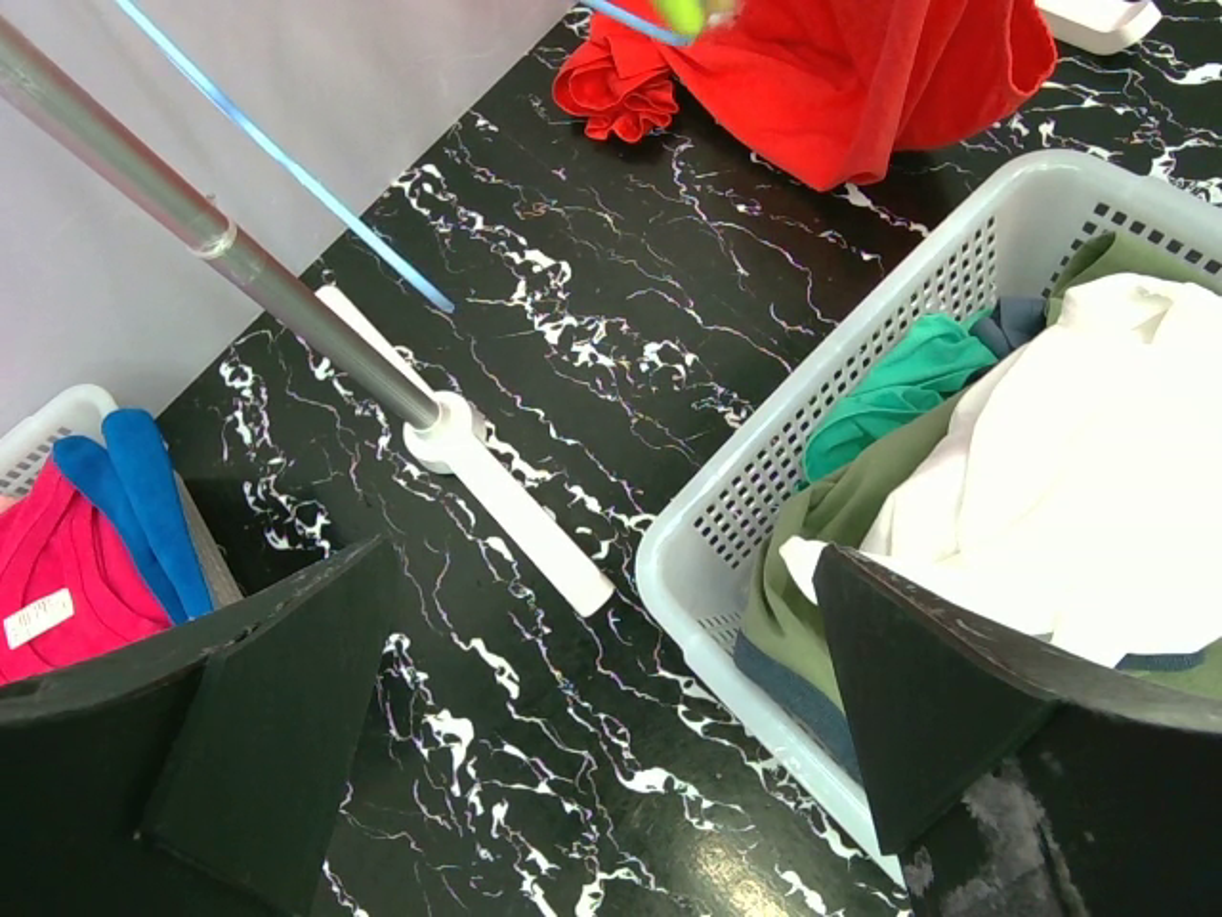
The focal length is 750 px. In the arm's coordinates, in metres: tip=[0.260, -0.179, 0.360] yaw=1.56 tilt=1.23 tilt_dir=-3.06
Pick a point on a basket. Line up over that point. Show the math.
Basket: pixel (1007, 243)
Spot straight below the gripper: (736, 666)
Error right in the image ≈ 0.170 m
Error up in the image ≈ 0.245 m
Image right, in the arm's axes = (cos(yaw), sin(yaw)) = (cos(1.56), sin(1.56)) = (0.011, 1.000)
Image up, in the arm's axes = (-sin(yaw), cos(yaw)) = (-1.000, 0.011)
Move = error right × image right + error up × image up = 0.170 × (0.011, 1.000) + 0.245 × (-1.000, 0.011) = (-0.243, 0.173) m
New position = tip + move = (0.260, -0.179) + (-0.243, 0.173) = (0.017, -0.006) m
Distance to move = √((-0.243)² + 0.173²) = 0.298 m
Lined up before the move (within 0.02 m)? 0.298 ≥ 0.02, so no
